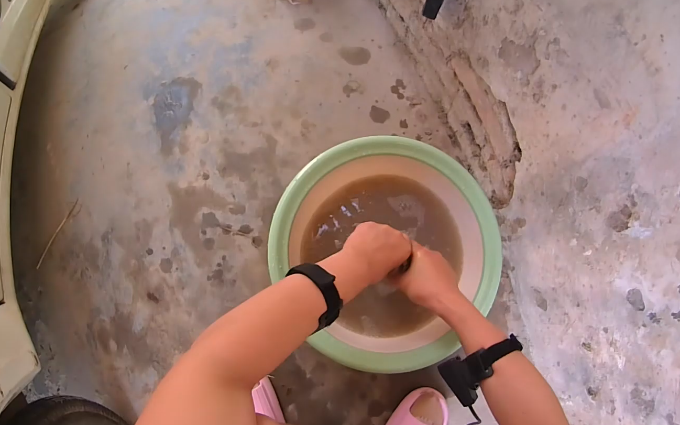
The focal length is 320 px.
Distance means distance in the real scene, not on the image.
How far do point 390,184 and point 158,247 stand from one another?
47.8cm

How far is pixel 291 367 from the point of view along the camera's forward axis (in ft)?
1.780

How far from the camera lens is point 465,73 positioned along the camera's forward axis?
54.2 centimetres

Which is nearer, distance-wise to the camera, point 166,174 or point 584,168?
point 584,168

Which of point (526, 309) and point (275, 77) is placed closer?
point (526, 309)

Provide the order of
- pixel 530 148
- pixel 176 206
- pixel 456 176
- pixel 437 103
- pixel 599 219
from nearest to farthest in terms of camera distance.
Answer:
pixel 599 219, pixel 530 148, pixel 456 176, pixel 176 206, pixel 437 103

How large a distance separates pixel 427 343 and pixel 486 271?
0.493 ft

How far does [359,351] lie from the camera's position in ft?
1.473

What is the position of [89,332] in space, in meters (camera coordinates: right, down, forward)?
(-0.561, 0.262, 0.527)

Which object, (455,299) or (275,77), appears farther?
(275,77)

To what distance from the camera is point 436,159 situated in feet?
1.711

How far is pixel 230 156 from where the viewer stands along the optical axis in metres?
0.638

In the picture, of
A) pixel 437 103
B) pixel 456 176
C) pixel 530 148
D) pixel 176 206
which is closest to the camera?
pixel 530 148

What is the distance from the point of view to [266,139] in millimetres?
650

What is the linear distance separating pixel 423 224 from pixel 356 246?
0.716ft

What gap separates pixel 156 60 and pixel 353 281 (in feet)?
2.536

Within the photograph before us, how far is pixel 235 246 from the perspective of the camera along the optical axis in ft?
1.954

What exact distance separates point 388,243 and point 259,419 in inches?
10.45

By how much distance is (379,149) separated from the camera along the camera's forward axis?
0.518m

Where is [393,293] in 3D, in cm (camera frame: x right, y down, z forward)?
(9.5, 14.2, 55.4)

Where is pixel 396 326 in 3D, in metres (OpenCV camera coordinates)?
(0.099, 0.197, 0.535)

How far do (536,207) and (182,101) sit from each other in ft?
2.492

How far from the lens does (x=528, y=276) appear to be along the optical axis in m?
0.520
